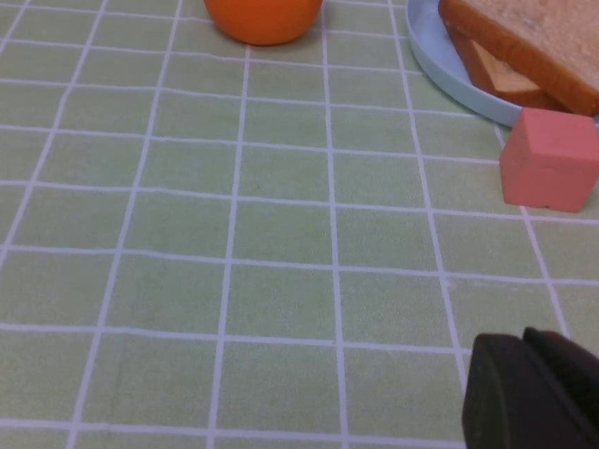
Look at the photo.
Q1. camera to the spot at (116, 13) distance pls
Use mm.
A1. Approx. 403 mm

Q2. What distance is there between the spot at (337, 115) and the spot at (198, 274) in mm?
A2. Approx. 134 mm

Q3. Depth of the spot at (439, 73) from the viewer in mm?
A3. Approx. 370 mm

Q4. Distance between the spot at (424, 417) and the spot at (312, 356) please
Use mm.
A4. Approx. 47 mm

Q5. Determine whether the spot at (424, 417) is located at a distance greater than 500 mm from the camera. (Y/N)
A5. N

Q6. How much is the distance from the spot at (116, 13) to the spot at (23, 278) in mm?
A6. Approx. 213 mm

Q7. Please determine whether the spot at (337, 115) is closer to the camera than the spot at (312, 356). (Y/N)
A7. N

